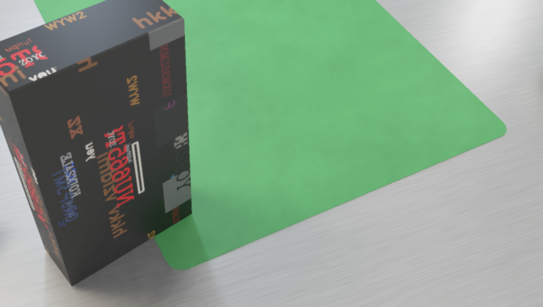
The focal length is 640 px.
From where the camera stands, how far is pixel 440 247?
0.453 metres

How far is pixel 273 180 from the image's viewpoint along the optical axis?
0.482m

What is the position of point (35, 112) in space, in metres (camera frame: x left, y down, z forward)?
(0.111, -0.019, 0.300)

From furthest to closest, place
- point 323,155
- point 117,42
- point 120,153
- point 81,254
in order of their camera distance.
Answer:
point 323,155 → point 81,254 → point 120,153 → point 117,42

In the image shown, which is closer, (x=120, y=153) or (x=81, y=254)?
(x=120, y=153)

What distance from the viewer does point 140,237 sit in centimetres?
43.0

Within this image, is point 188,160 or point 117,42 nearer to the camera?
point 117,42

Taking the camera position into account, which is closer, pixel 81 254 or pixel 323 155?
pixel 81 254

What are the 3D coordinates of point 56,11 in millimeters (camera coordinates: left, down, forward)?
(201, -133, 597)

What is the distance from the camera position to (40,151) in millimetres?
318

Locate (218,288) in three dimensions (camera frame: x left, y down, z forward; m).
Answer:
(0.035, 0.089, 0.420)

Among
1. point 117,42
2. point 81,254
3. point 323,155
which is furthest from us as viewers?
point 323,155

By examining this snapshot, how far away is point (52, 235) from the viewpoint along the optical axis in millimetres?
374

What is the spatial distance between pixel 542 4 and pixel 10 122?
556mm

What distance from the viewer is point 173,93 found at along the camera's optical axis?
1.178ft

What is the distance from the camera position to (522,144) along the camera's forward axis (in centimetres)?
52.7

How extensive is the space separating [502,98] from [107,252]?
0.362 meters

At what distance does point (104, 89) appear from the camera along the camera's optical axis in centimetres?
32.1

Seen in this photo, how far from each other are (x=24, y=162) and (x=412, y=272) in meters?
0.260

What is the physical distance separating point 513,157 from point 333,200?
15.9cm

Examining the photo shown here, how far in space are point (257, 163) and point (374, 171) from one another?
91mm

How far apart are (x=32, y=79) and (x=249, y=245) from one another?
0.204 meters

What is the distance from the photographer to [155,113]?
1.180 ft
